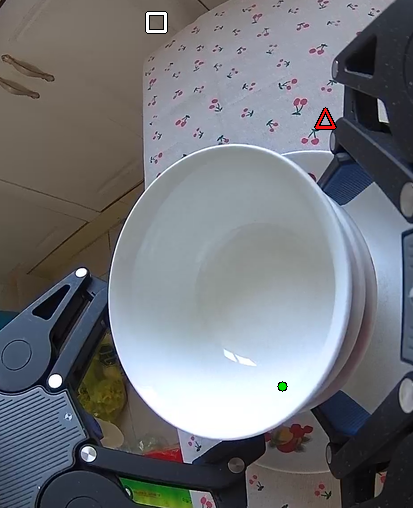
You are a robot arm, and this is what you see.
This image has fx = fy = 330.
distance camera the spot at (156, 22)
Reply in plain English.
Around 54.8 cm.
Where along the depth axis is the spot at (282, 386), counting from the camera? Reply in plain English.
That's 11.8 cm.
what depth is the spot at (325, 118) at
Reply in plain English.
Its depth is about 22.7 cm.
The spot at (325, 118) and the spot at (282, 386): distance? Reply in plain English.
That's roughly 19.9 cm.
